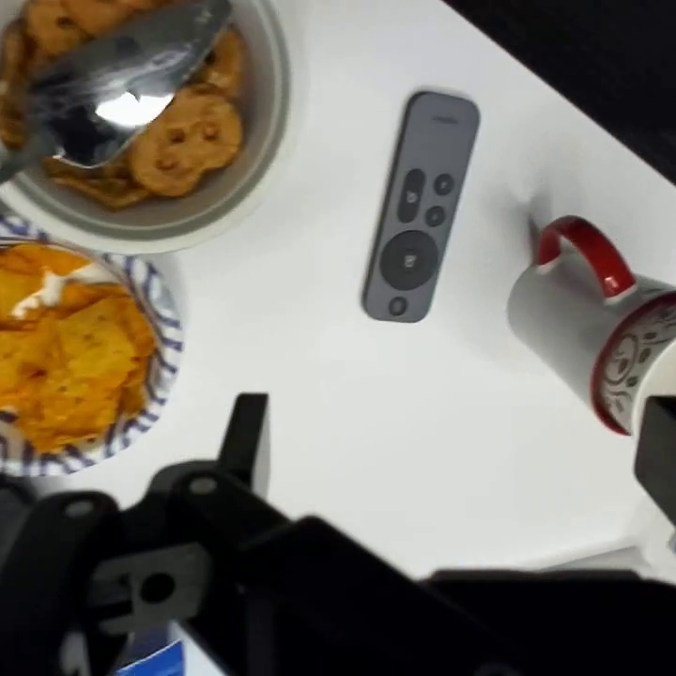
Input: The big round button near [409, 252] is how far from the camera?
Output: The big round button near [409, 252] sits about 43.1 cm away.
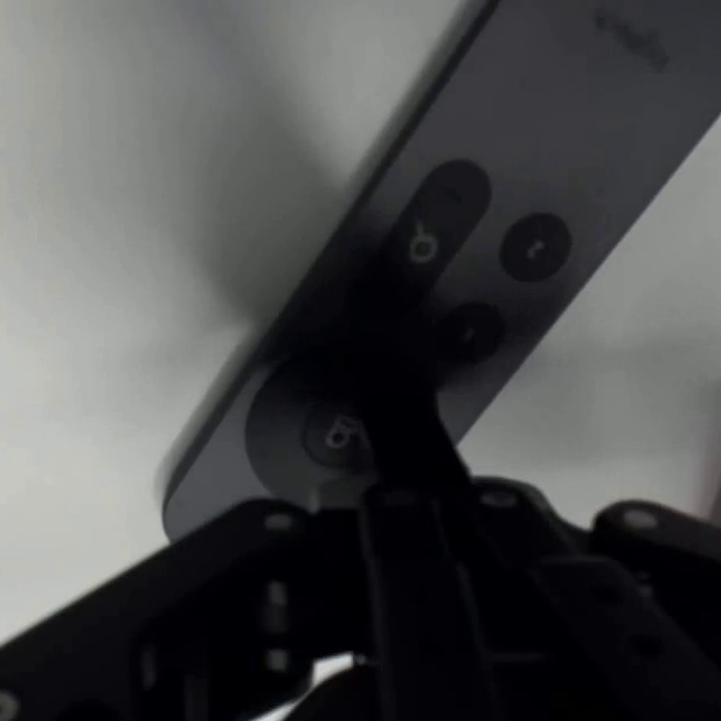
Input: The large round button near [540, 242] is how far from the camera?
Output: The large round button near [540, 242] sits about 16.2 cm away.
